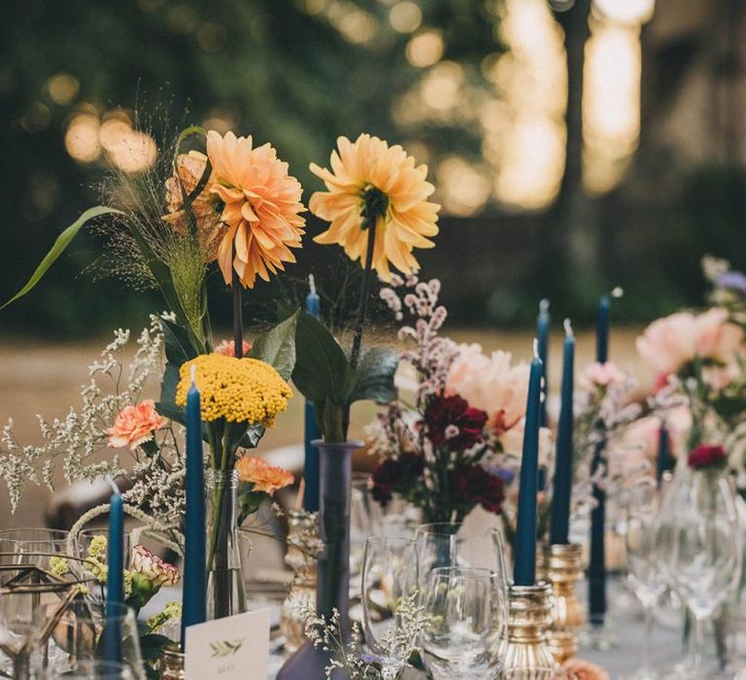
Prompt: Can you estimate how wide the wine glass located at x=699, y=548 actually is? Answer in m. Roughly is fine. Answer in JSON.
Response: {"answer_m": 0.1}

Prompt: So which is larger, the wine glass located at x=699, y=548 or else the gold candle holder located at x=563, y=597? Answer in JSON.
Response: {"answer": "wine glass"}

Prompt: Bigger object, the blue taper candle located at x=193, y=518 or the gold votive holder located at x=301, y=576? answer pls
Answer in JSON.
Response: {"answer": "blue taper candle"}

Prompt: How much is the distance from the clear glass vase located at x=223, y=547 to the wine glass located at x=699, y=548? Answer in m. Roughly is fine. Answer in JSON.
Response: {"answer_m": 0.7}

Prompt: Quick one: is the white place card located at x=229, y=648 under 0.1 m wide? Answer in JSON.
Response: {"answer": true}

